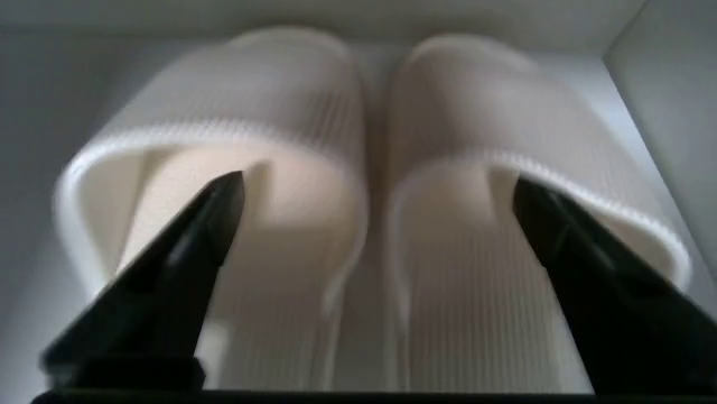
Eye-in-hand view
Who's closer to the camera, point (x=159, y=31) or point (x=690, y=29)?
point (x=690, y=29)
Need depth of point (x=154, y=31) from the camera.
8.0 inches
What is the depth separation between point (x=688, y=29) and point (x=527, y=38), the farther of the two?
1.5 inches
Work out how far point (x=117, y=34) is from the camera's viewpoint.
8.0 inches
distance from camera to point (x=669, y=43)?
6.9 inches
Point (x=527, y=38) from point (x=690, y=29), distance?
2.7 inches
